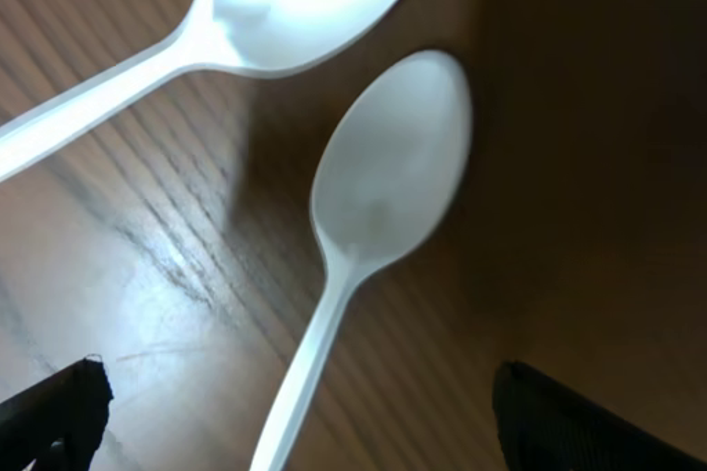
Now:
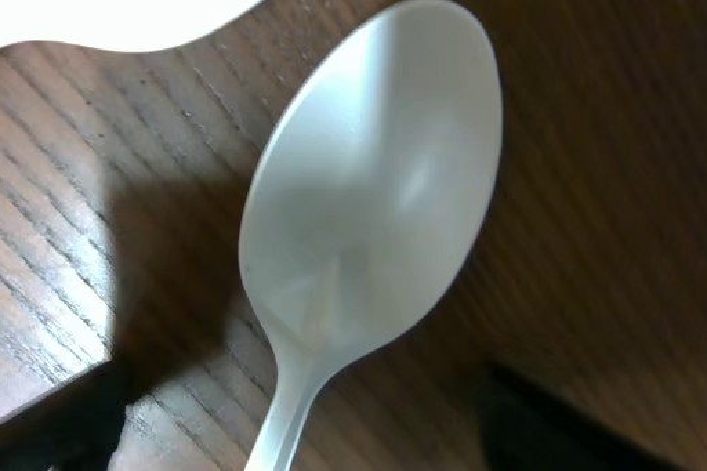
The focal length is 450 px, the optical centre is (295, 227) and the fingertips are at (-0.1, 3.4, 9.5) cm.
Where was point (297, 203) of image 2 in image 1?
[356, 155]
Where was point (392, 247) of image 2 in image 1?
[405, 195]
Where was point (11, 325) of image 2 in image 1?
[153, 242]
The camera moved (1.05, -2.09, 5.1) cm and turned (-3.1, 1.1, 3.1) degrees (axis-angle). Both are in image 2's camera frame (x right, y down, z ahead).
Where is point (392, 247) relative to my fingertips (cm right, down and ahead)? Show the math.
Same point in image 1: (405, 195)
Lens distortion: small
Without the rotation = (405, 195) rotated by (3.1, -1.1, -3.1) degrees = (394, 165)
Shift in y = 165 - 247 = -82 px
Pixels from centre = 165 - 227 = -62 px
Depth = (focal length · move down - pixels from centre · move ahead) / shift = (450 · (-2.09) - (-62) · 5.1) / (-82) = (-940.5 - (-316.2)) / (-82) = -624.3 / (-82) = 7.6 cm
Right of the camera = (x - centre x) · depth / focal length = (392 - 295) · 7.6 / 450 = 1.6 cm
Down from the camera = (y - centre y) · depth / focal length = (247 - 227) · 7.6 / 450 = 0.3 cm
Offset = (right, down, depth) - fingertips = (1.6, 0.3, 7.6) - (-0.1, 3.4, 9.5) = (1.7, -3.1, -1.9) cm
Between the fingers? no
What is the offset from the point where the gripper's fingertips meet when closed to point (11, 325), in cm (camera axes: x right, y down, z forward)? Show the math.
Same point in image 1: (153, 242)
Lens distortion: small
Without the rotation = (153, 242) rotated by (3.1, -1.1, -3.1) degrees = (144, 226)
Shift in x = 144 - 11 = 133 px
Pixels from centre = 144 - 295 = -151 px
Depth = (focal length · move right - pixels from centre · move ahead) / shift = (450 · 1.05 - (-151) · 5.1) / 133 = (472.5 - (-770.1)) / 133 = 1242.6 / 133 = 9.3 cm
Right of the camera = (x - centre x) · depth / focal length = (11 - 295) · 9.3 / 450 = -5.9 cm
Down from the camera = (y - centre y) · depth / focal length = (325 - 227) · 9.3 / 450 = 2.0 cm
Offset = (right, down, depth) - fingertips = (-5.9, 2.0, 9.3) - (-0.1, 3.4, 9.5) = (-5.8, -1.4, -0.2) cm
Between the fingers? no
